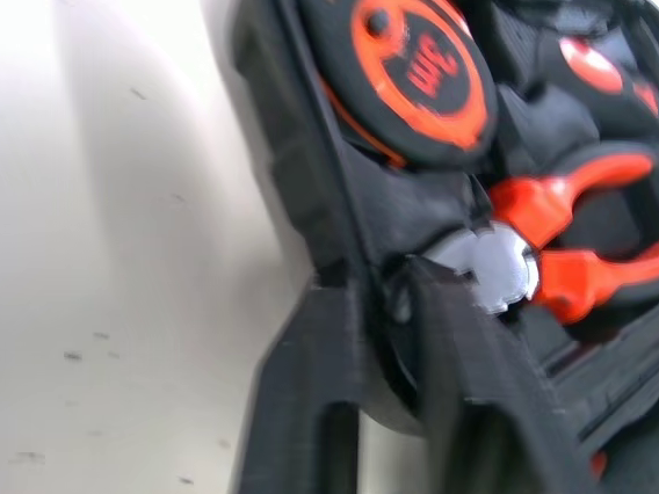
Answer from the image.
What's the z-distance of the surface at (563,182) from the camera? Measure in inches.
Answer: around 4.8 in
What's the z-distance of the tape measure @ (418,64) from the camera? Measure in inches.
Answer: around 4.4 in
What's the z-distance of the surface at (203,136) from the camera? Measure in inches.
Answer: around 4.7 in
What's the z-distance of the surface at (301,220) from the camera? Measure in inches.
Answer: around 4.3 in
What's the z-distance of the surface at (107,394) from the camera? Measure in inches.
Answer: around 3.6 in
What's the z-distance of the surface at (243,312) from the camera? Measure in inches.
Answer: around 4.3 in
